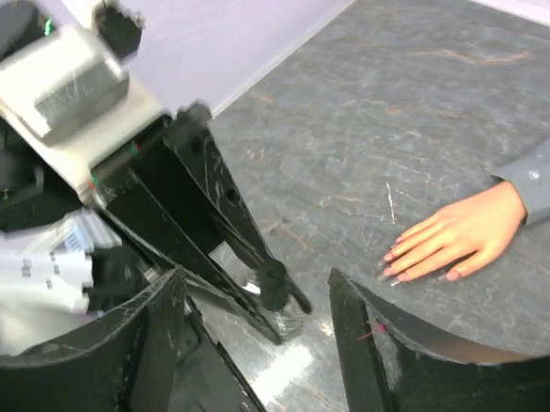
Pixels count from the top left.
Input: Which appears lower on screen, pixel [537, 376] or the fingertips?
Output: Pixel [537, 376] is lower in the photo.
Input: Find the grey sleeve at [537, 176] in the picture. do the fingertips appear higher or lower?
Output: The fingertips are lower in the picture.
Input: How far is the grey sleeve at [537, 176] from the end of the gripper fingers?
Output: 437 millimeters away.
